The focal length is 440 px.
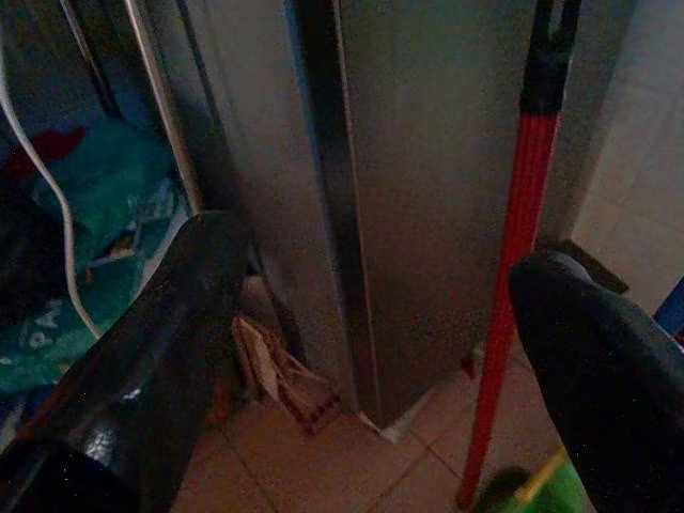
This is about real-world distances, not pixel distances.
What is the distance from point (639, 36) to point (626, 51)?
3.0 cm

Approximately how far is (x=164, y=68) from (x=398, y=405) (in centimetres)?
59.6

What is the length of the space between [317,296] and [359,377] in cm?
16.4

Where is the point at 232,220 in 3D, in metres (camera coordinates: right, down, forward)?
(-0.025, -0.008, 0.098)

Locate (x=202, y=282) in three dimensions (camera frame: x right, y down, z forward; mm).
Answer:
(-24, 5, 75)

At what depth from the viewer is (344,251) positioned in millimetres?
463

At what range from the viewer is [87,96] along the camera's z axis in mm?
701

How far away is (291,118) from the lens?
0.38m

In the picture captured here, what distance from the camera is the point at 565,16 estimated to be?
0.659 ft

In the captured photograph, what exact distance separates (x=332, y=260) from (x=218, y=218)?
398mm

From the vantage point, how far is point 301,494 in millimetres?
768

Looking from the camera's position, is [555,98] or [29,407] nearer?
[555,98]

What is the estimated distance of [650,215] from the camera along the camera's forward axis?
32.62 inches

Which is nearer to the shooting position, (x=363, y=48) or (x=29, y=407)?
(x=363, y=48)

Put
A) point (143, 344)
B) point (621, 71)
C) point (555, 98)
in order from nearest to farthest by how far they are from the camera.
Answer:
1. point (143, 344)
2. point (555, 98)
3. point (621, 71)

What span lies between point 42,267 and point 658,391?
0.58 m

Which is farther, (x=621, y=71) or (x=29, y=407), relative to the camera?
(x=621, y=71)

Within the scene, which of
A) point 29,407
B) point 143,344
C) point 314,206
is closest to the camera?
point 143,344

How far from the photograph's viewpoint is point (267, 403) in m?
0.89

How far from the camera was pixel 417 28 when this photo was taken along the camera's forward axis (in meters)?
0.33

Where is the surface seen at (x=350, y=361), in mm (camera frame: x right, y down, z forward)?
(9, 160, 653)

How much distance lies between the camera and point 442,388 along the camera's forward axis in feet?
2.90

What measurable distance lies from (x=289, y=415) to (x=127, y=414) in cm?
86.5
